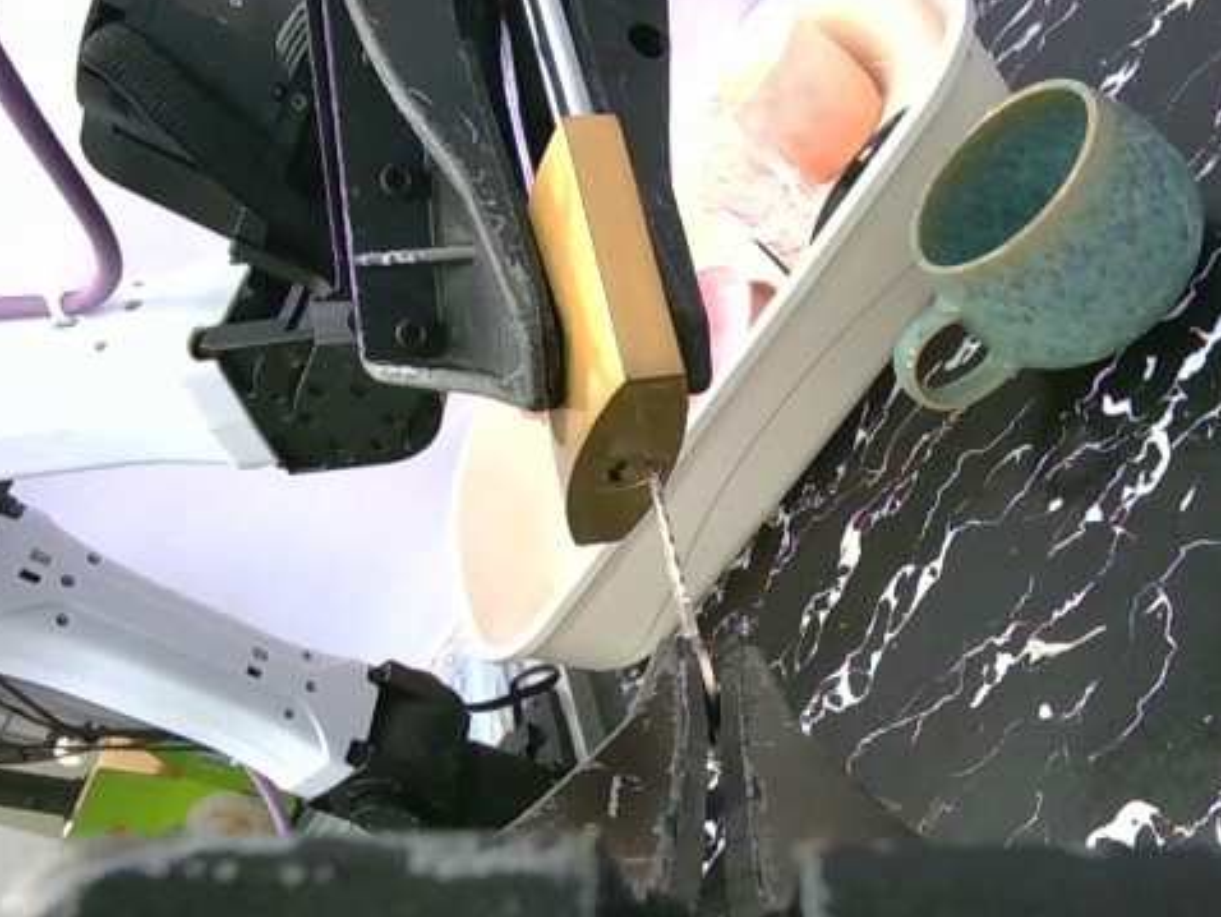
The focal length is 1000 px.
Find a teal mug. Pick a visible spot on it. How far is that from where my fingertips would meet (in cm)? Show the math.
Where the fingertips would meet: at (716, 652), depth ~ 14.9 cm
Teal mug: at (1056, 231), depth ~ 37.1 cm
Ahead = object depth - fingertip depth = 37.1 - 14.9 = 22.2 cm
Right of the fingertips ~ 12.4 cm
Down from the fingertips ~ -12.8 cm
Distance = sqrt(ahead**2 + right**2 + down**2) = sqrt(22.2**2 + 12.4**2 + (-12.8)**2) = 28.5 cm
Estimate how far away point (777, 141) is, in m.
0.651
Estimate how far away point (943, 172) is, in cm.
44.1
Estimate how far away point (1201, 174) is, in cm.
43.7
